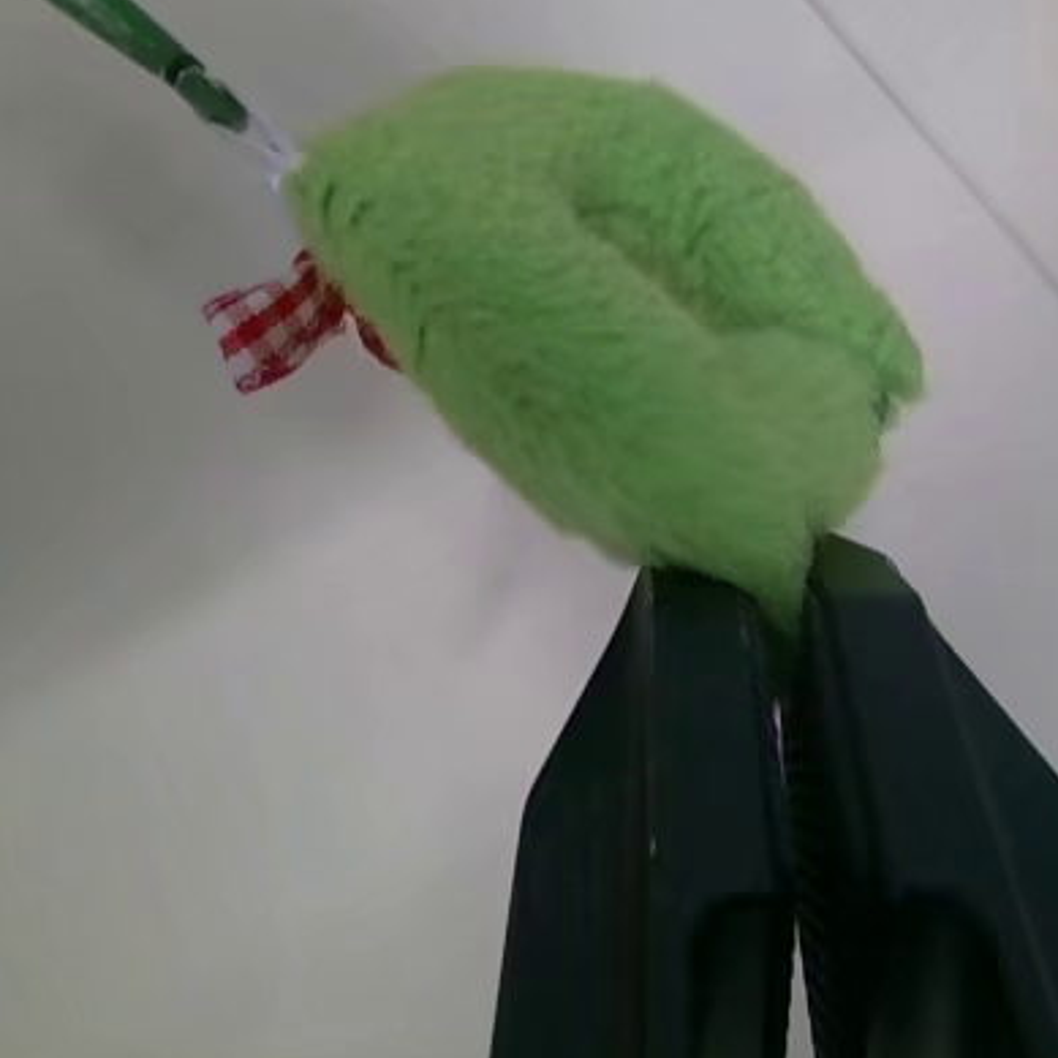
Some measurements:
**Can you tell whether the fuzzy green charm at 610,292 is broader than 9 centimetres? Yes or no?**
no

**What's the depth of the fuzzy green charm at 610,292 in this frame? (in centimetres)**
8.6 centimetres

